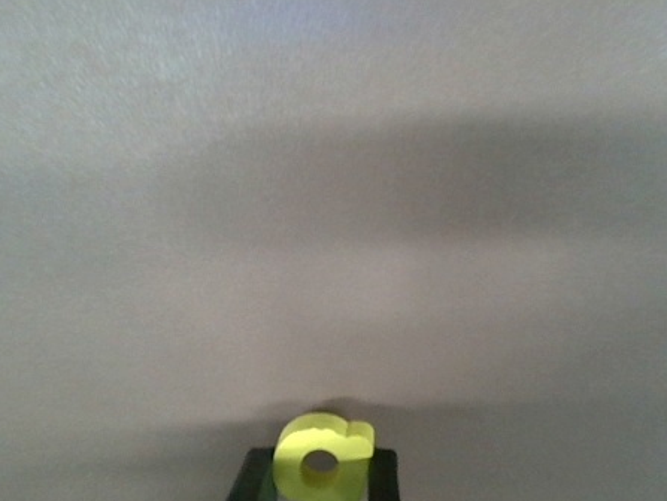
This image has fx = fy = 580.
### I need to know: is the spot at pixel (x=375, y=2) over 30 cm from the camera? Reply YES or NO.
NO

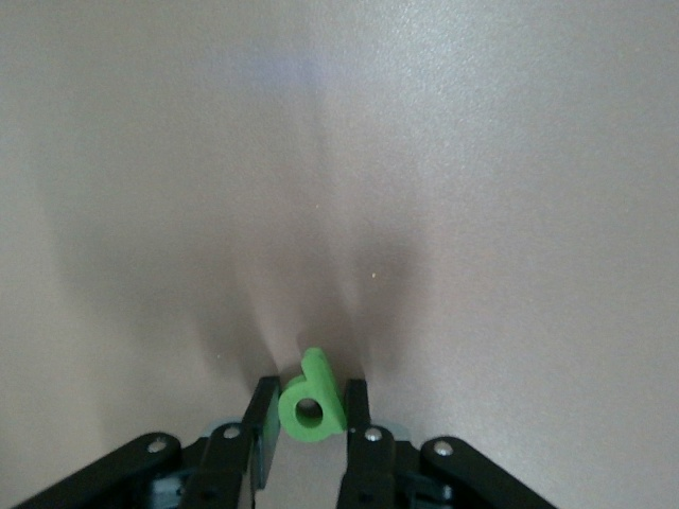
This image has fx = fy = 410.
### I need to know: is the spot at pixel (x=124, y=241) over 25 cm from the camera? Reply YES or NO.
NO

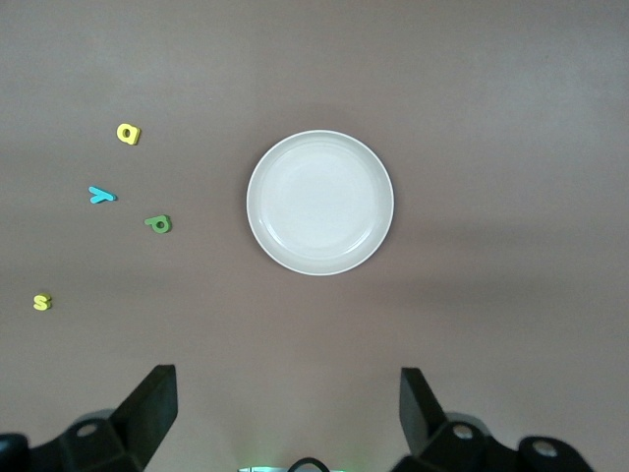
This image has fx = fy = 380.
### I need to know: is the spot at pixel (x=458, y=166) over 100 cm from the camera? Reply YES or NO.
NO

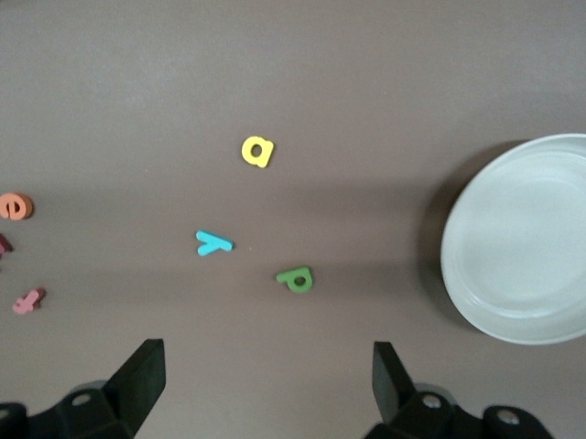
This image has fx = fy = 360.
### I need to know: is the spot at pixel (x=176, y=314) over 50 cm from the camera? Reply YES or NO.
NO

